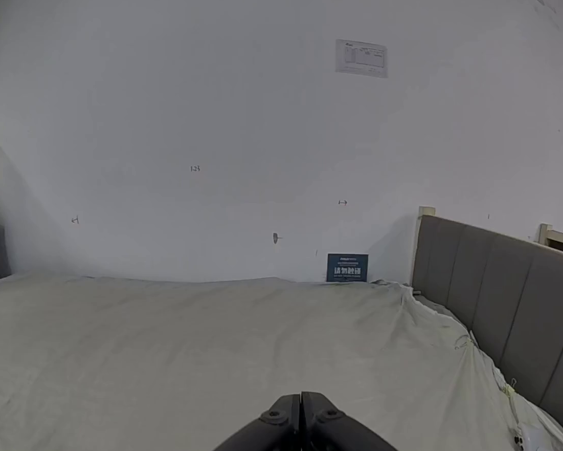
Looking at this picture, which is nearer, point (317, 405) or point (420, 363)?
point (317, 405)

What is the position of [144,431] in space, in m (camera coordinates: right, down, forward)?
(-0.241, 0.333, 0.371)

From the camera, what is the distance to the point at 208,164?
1.177 metres

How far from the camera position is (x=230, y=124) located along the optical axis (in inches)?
45.49

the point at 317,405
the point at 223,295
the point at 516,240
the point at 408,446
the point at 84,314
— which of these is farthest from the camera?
the point at 223,295

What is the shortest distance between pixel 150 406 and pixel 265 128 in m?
1.038

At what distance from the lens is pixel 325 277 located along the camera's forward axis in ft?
4.029

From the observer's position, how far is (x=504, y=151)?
1139 mm

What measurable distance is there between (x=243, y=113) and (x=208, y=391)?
1.018m

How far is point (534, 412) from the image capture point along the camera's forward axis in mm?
307

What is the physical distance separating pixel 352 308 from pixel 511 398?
55.2 centimetres

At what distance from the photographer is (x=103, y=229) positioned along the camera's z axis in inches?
47.75

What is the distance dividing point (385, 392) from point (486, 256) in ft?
1.459

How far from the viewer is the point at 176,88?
1.137m

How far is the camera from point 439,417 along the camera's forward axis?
0.378 meters

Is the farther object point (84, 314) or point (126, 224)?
point (126, 224)

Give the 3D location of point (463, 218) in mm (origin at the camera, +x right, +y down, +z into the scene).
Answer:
(842, -56, 1187)

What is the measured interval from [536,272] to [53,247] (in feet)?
6.175

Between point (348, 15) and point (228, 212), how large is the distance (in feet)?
3.382

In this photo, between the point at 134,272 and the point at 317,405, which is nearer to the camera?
the point at 317,405

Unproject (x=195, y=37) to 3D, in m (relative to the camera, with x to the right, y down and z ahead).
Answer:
(-0.390, -0.840, 1.103)

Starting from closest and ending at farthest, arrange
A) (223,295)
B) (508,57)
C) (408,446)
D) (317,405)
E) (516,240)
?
1. (317,405)
2. (408,446)
3. (516,240)
4. (223,295)
5. (508,57)

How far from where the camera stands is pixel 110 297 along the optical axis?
0.937 m
